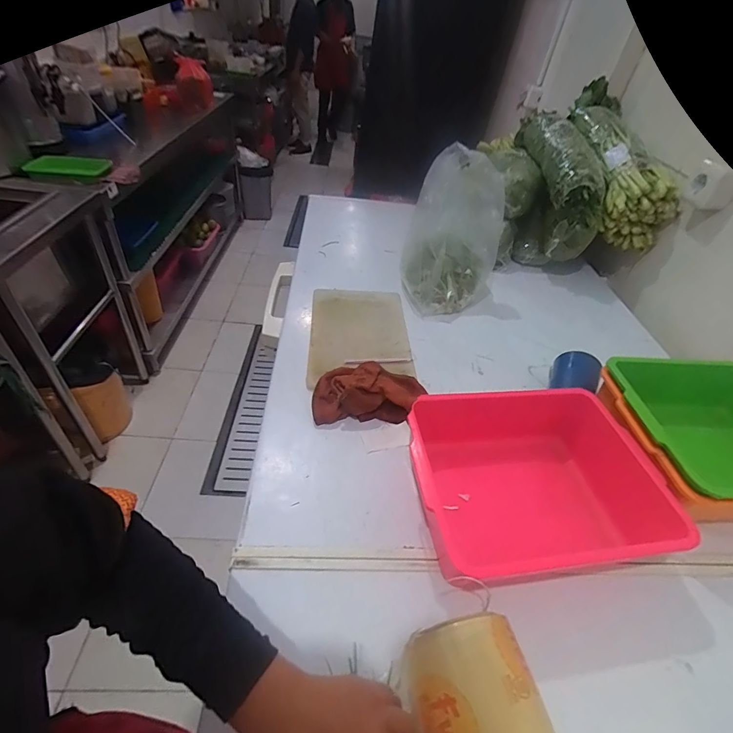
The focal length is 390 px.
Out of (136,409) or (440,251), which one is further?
(136,409)

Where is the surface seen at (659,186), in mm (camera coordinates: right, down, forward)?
(628, -386, 832)

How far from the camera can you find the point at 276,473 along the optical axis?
0.539 m

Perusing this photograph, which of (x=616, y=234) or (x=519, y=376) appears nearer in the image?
(x=519, y=376)

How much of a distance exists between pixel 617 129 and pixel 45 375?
66.38 inches

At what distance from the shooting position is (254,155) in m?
2.494

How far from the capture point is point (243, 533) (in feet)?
1.539

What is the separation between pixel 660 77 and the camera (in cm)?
98.7

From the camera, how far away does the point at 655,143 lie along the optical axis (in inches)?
40.33

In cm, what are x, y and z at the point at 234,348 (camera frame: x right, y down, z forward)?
(-64.5, -8.7, 190.0)

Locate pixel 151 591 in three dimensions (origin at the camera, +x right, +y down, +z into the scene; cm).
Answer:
(-17.2, 18.0, 31.1)

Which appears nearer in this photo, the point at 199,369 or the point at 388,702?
the point at 388,702

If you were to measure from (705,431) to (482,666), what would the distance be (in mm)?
590

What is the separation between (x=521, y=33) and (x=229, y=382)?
2001mm

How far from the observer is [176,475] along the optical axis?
1.424m

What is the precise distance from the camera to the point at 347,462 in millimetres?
563

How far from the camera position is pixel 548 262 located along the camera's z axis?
1.018 meters

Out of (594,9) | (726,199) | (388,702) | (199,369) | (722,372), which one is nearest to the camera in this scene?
(388,702)

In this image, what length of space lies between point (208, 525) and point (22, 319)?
2.678ft

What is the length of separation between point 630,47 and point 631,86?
0.087 meters

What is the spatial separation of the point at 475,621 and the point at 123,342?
159.2cm

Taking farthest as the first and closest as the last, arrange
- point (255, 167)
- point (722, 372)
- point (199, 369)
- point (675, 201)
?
point (255, 167)
point (199, 369)
point (675, 201)
point (722, 372)

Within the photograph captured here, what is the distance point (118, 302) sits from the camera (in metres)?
1.419
